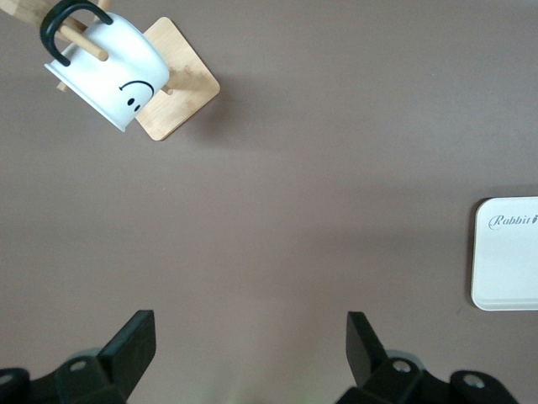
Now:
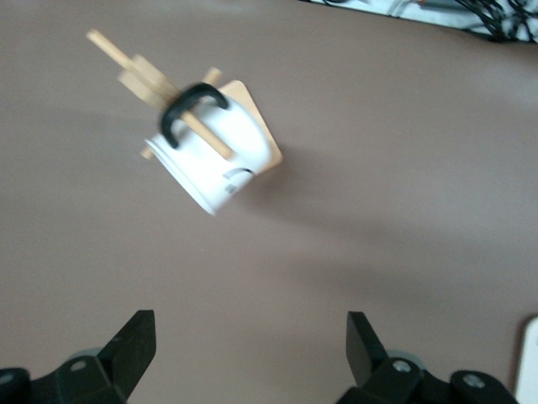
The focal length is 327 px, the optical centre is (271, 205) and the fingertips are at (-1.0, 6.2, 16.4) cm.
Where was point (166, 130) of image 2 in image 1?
[49, 46]
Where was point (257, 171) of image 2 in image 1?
[161, 86]
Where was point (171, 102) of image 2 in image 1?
[46, 18]
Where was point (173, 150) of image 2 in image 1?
[65, 68]
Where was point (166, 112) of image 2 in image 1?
[43, 28]
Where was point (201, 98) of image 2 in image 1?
[82, 14]
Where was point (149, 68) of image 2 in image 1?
out of view
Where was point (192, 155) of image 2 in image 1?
[83, 71]
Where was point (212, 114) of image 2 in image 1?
[98, 31]
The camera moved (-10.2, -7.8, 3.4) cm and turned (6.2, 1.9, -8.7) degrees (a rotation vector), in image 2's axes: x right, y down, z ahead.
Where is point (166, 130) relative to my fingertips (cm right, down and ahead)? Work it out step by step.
In image 1: (49, 46)
Lens distortion: small
With the camera's turn undone = (49, 46) rotated by (-6.2, -1.9, 8.7) degrees = (68, 54)
Shift in x = 68 - 166 = -98 px
Pixels from centre = 68 - 271 = -203 px
Depth = (focal length * move right - pixels from centre * move ahead) / shift = (327 * (-10.2) - (-203) * 3.4) / (-98) = (-3335.4 - (-690.2)) / (-98) = -2645.2 / (-98) = 27.0 cm
Right of the camera ≈ -8.8 cm
Down from the camera ≈ -6.3 cm
Offset = (right, down, depth) - fingertips = (-8.8, -6.3, 27.0) - (-1.0, 6.2, 16.4) = (-7.8, -12.5, 10.6) cm
Between the fingers? no
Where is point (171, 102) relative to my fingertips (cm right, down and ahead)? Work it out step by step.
In image 1: (46, 18)
Lens distortion: small
With the camera's turn undone = (46, 18) rotated by (-6.2, -1.9, 8.7) degrees = (71, 28)
Shift in x = 71 - 171 = -100 px
Pixels from centre = 71 - 271 = -200 px
Depth = (focal length * move right - pixels from centre * move ahead) / shift = (327 * (-10.2) - (-200) * 3.4) / (-100) = (-3335.4 - (-680)) / (-100) = -2655.4 / (-100) = 26.6 cm
Right of the camera = (x - centre x) * depth / focal length = (171 - 271) * 26.6 / 327 = -8.1 cm
Down from the camera = (y - centre y) * depth / focal length = (102 - 205) * 26.6 / 327 = -8.4 cm
Offset = (right, down, depth) - fingertips = (-8.1, -8.4, 26.6) - (-1.0, 6.2, 16.4) = (-7.1, -14.6, 10.2) cm
Between the fingers? no
